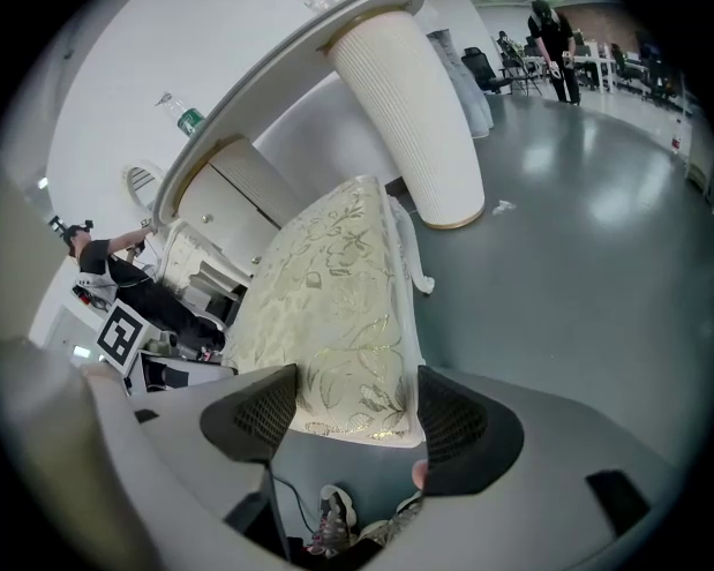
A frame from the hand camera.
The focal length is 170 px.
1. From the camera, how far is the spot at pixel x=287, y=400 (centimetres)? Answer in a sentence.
From the lens, the spot at pixel x=287, y=400 is about 7.8 cm away.
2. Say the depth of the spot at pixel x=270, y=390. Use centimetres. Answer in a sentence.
From where the picture was taken, the spot at pixel x=270, y=390 is about 6.4 cm away.
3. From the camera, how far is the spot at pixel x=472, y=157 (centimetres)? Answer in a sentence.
The distance from the camera to the spot at pixel x=472, y=157 is 41.9 cm.
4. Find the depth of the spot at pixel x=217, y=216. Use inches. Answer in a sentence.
In camera coordinates, the spot at pixel x=217, y=216 has a depth of 17.5 in.
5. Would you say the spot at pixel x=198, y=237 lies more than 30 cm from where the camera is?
yes
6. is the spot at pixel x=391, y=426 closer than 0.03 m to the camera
no
